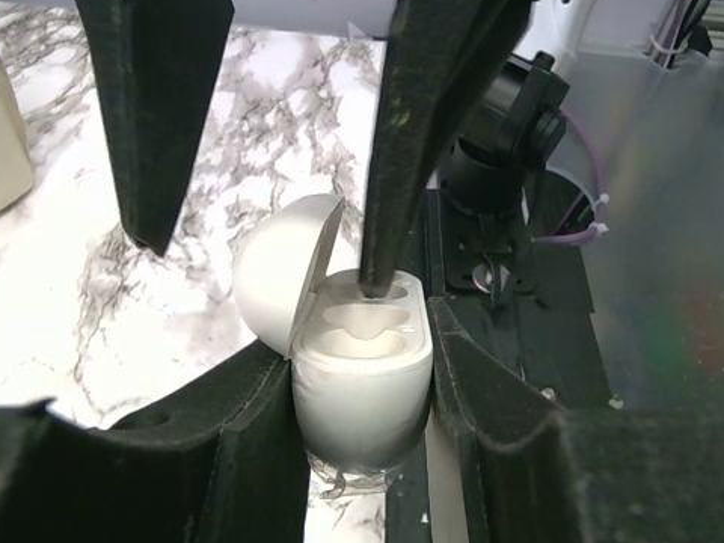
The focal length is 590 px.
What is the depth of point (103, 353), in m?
0.380
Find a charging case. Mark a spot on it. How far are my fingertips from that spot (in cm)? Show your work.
Where the fingertips would meet: at (370, 312), depth ≈ 14.9 cm
Charging case: at (359, 352), depth ≈ 9.6 cm
Forward = object depth − fingertip depth = 9.6 − 14.9 = -5.3 cm
Right of the fingertips ≈ 0.0 cm
Down from the fingertips ≈ 0.0 cm
Distance = √(forward² + right² + down²) = √((-5.3)² + 0.0² + 0.0²) = 5.3 cm
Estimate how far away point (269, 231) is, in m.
0.100
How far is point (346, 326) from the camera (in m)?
0.105
